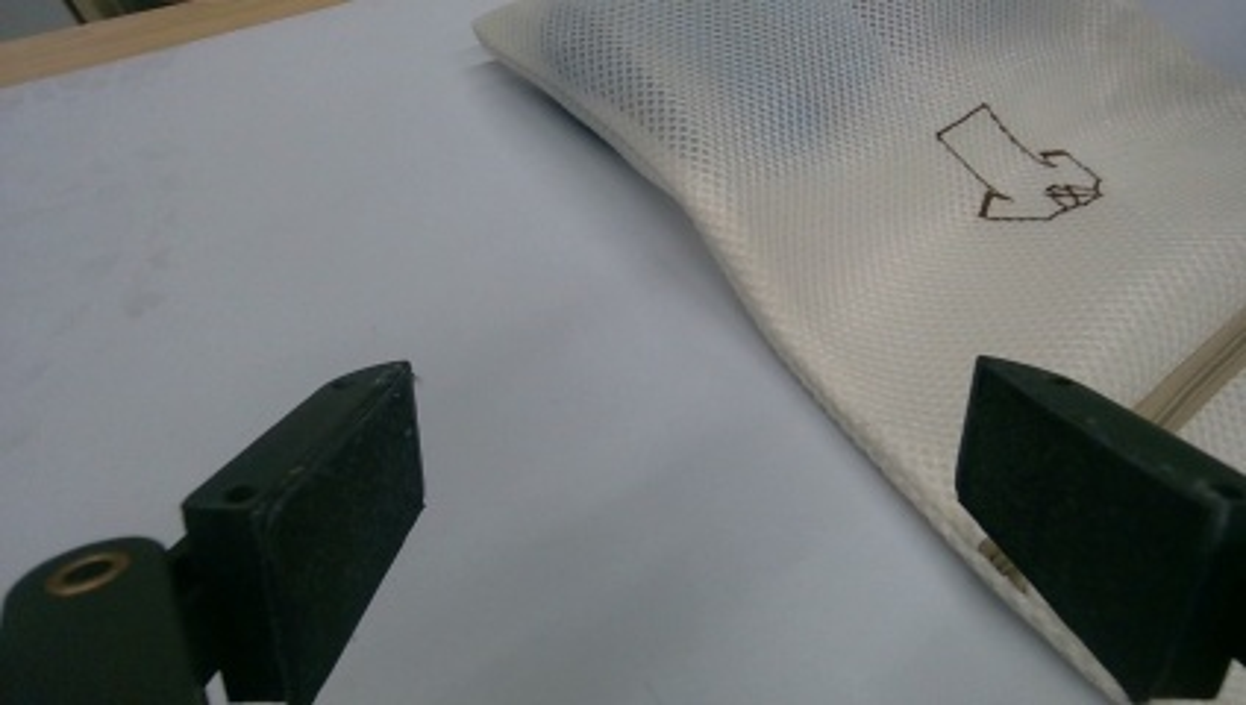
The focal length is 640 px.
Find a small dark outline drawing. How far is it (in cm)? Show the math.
Pixel: (1071, 198)
Endpoints: (938, 134), (1070, 211)
Apparent size = sqrt((1070 - 938)^2 + (211 - 134)^2) = 153 px
Physical size ≈ 5.9 cm
Depth = focal length * physical size / apparent size = 640 * 5.9 / 153 = 24.7 cm
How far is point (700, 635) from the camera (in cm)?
15.4
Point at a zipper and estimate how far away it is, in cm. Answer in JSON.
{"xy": [1212, 365], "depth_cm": 19.9}
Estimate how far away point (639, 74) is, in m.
0.236
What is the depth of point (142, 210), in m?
0.251
